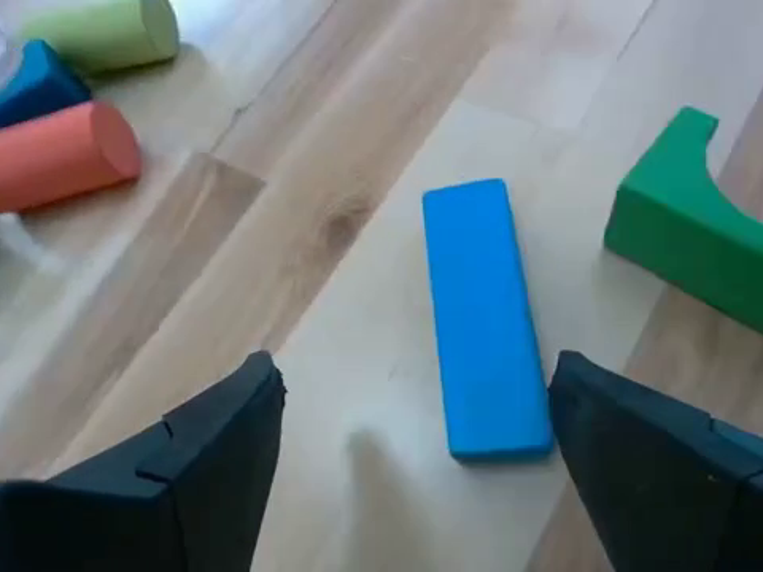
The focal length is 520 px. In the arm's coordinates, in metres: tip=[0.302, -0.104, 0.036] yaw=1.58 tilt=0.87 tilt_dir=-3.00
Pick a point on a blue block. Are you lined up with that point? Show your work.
Blue block: at (487, 348)
Going straight down, the gripper lands at: (426, 423)
Error right in the image ≈ 0.017 m
Error up in the image ≈ 0.015 m
Image right, in the arm's axes = (cos(yaw), sin(yaw)) = (cos(1.58), sin(1.58)) = (-0.009, 1.000)
Image up, in the arm's axes = (-sin(yaw), cos(yaw)) = (-1.000, -0.009)
Move = error right × image right + error up × image up = 0.017 × (-0.009, 1.000) + 0.015 × (-1.000, -0.009) = (-0.015, 0.017) m
New position = tip + move = (0.302, -0.104) + (-0.015, 0.017) = (0.287, -0.087) m
Length of the move = √((-0.015)² + 0.017²) = 0.023 m
Lined up (within 0.02 m)? 0.023 ≥ 0.02, so no
